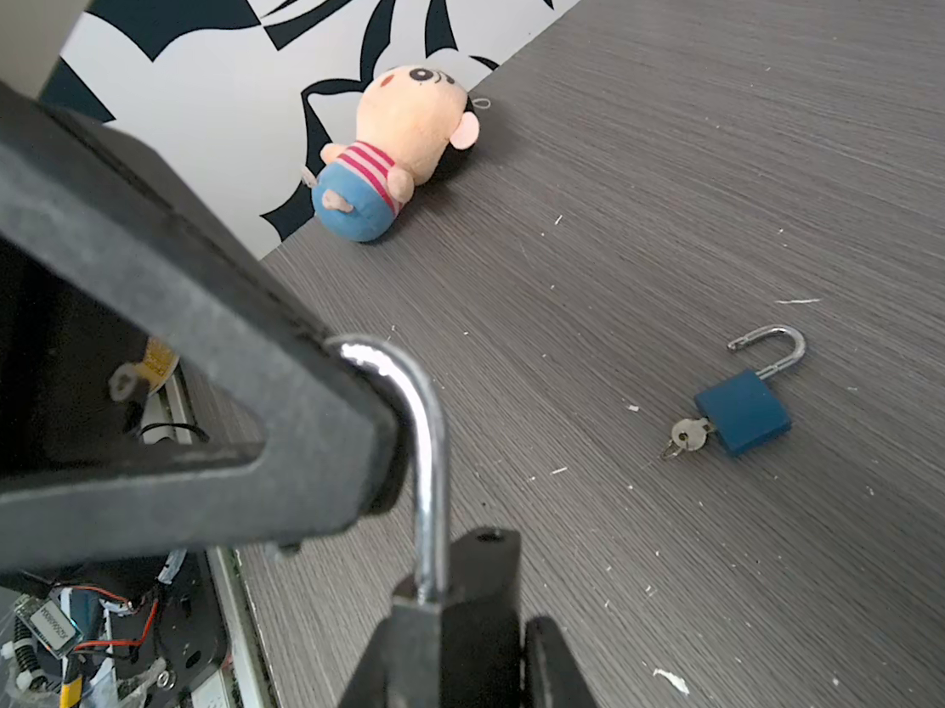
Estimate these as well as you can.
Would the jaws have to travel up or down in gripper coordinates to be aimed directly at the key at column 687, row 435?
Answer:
down
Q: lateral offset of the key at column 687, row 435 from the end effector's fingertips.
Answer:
12.6 cm right
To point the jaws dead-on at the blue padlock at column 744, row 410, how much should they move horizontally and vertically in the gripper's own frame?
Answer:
15.1 cm right; 9.3 cm down
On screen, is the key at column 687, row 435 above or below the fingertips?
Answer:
above
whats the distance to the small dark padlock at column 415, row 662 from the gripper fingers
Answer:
2.7 cm
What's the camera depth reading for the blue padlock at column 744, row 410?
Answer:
30.7 cm
